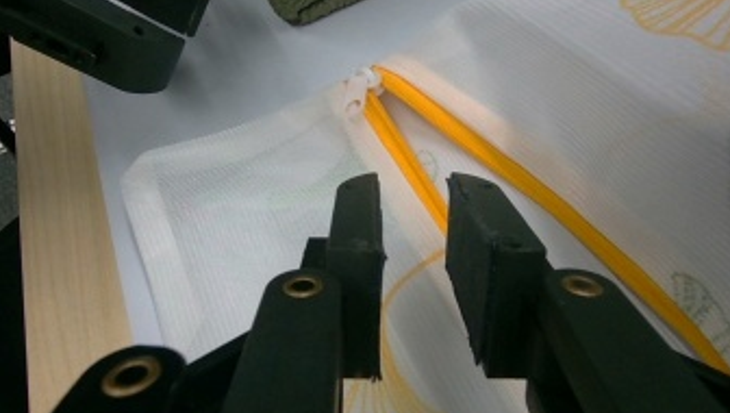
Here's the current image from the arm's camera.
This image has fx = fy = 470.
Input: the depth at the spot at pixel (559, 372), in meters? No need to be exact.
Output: ~0.07 m
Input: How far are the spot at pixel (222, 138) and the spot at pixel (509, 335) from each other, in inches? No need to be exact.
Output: ~5 in
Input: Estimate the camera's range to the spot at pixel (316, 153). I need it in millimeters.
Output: ~158 mm
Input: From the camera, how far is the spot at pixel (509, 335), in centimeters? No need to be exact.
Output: ~7 cm
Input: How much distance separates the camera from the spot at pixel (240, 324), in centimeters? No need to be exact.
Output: ~12 cm
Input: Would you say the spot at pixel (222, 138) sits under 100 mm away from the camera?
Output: no
